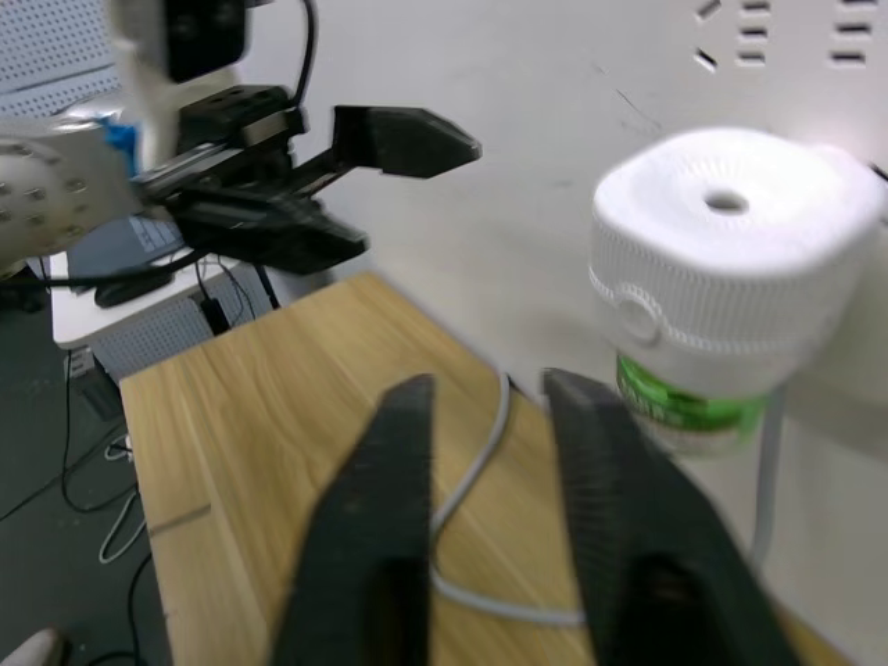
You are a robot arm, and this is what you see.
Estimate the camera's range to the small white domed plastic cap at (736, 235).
12.9 centimeters

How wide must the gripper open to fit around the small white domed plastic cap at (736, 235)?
6.6 centimeters

